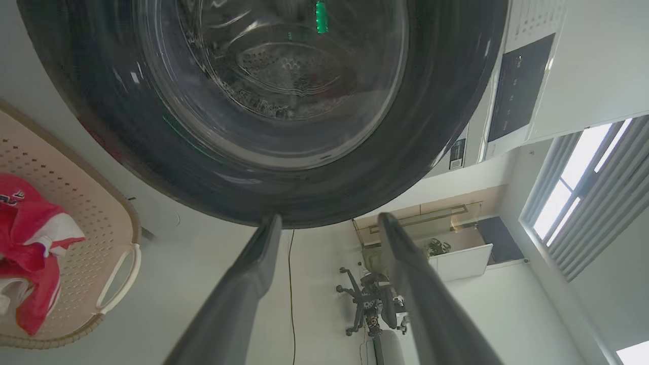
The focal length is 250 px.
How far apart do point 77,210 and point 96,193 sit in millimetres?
43

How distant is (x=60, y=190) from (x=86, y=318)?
0.18 metres

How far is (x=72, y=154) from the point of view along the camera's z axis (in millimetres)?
323

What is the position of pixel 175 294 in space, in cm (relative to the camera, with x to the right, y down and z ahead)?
(-34.3, 26.4, 57.1)

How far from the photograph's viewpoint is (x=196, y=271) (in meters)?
0.66

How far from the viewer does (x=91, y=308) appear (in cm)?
29.8

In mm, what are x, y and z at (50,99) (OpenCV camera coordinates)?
(-350, -103, 301)

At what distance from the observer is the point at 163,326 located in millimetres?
519

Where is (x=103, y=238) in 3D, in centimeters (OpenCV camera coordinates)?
(-33.2, 8.8, 36.7)

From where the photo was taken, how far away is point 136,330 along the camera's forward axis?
46.0 cm

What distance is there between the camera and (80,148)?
35.4cm

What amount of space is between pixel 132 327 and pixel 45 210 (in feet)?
0.96

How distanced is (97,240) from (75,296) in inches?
3.26

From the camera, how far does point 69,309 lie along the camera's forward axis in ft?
0.98

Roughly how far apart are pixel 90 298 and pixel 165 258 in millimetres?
271

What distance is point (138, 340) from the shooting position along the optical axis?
1.498 ft

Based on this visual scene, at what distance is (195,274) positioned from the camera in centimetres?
65.0
